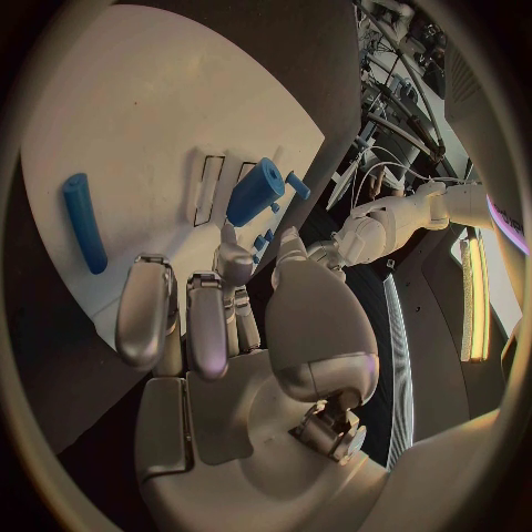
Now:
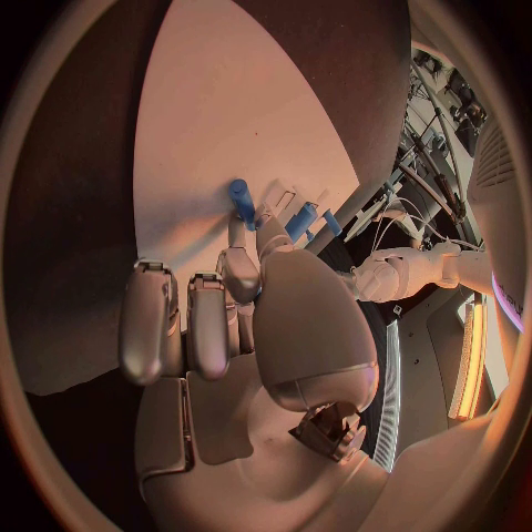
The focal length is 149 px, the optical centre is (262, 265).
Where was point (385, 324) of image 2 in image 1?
[380, 280]
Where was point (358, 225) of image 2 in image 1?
[338, 190]
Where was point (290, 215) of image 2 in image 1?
[233, 187]
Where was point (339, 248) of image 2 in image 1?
[323, 218]
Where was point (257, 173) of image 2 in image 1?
[166, 148]
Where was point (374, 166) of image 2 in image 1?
[338, 117]
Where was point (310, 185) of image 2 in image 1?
[254, 146]
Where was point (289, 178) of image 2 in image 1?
[217, 142]
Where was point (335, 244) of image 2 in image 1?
[318, 215]
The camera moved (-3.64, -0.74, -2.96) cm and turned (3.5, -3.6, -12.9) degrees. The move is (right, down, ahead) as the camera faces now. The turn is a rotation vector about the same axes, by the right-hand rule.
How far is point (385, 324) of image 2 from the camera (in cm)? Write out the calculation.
Same point in image 1: (380, 280)
Lens distortion: too large to triangulate
Estimated depth ≈ 221.9 cm
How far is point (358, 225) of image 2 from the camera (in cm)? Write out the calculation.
Same point in image 1: (338, 190)
Lens distortion: too large to triangulate
Estimated depth ≈ 144.9 cm
